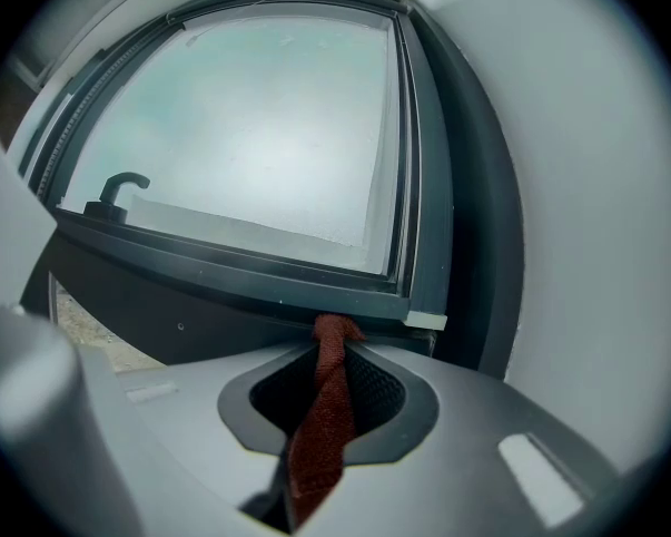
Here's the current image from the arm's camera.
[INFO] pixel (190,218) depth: 6 inches.
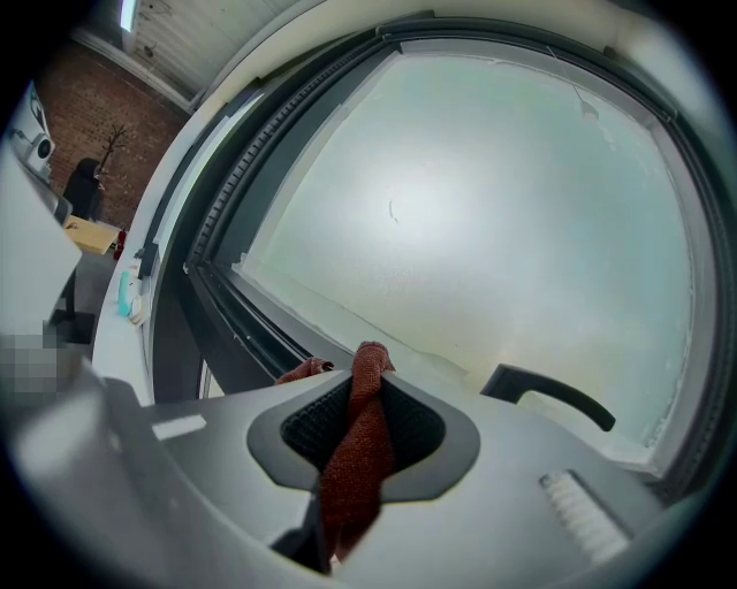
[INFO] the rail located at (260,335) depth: 5 inches.
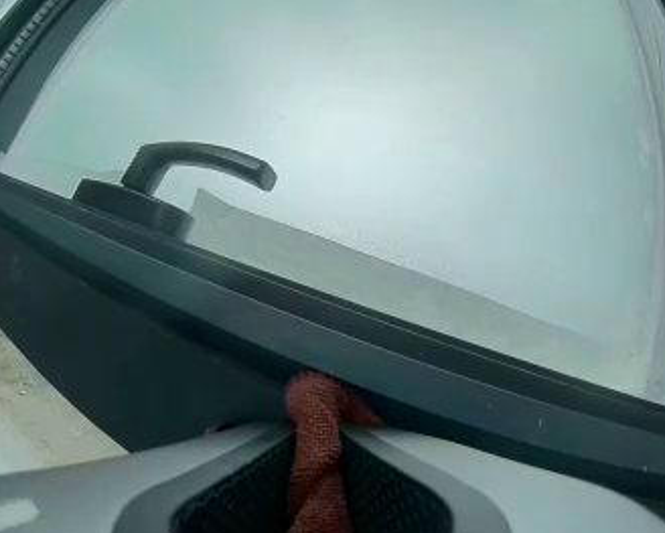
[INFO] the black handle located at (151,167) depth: 8 inches.
